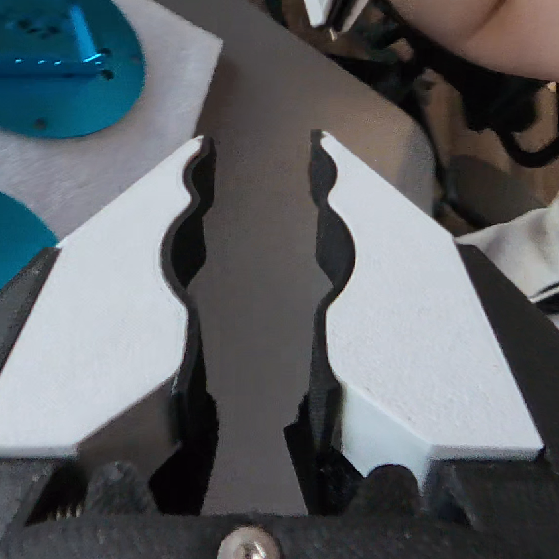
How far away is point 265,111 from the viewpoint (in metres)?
0.239

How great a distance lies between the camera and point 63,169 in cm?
17.5

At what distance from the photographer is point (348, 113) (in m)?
0.274

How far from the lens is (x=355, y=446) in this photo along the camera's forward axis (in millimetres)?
77

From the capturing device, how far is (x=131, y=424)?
0.233 feet

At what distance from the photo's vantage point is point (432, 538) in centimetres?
5.7

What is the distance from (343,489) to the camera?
20.1 cm

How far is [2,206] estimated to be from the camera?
0.159 m
